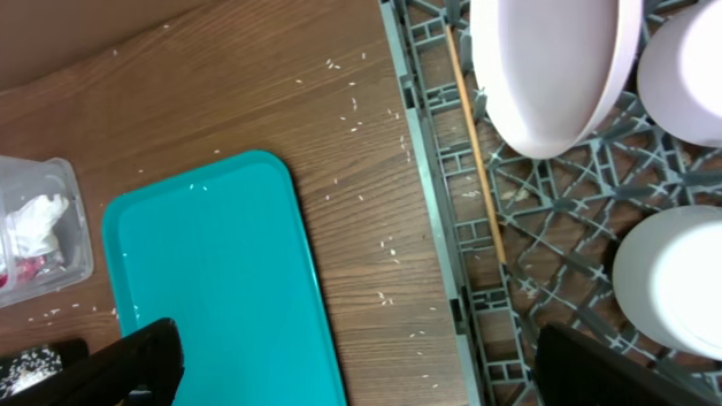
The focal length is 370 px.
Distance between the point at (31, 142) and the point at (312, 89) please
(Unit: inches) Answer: 19.1 inches.
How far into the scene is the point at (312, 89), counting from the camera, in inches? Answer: 17.6 inches.
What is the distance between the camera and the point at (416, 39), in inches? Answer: 15.8 inches.
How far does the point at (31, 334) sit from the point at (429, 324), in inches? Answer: 24.6 inches.
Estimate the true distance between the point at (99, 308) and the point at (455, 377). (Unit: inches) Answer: 20.0 inches.
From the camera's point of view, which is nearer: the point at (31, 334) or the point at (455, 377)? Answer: The point at (455, 377).
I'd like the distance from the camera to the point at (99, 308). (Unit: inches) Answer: 21.3 inches.
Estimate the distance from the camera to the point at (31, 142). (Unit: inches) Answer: 22.9 inches.
